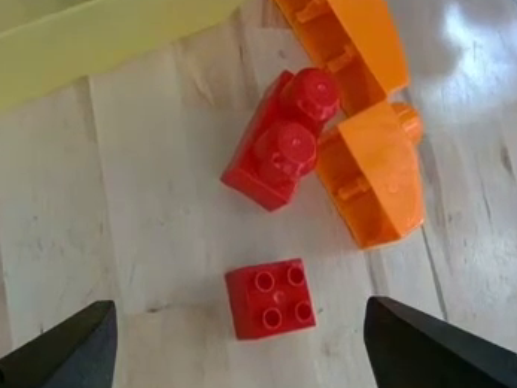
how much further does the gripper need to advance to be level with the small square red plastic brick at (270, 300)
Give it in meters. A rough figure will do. Around 0.09 m to go.
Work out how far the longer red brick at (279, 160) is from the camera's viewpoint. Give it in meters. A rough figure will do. That's 0.21 m.
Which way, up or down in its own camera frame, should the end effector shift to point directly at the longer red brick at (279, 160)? Looks like up.
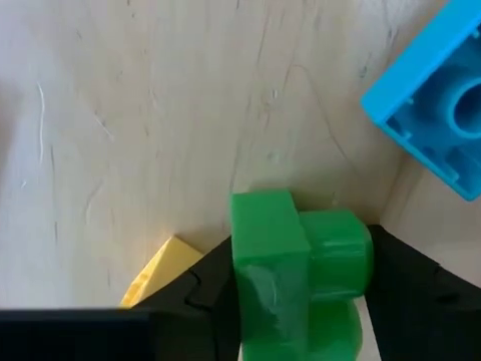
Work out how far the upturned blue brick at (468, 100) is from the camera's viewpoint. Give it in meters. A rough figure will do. That's 0.07 m.
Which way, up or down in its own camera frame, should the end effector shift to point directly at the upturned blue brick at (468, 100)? Looks like up.
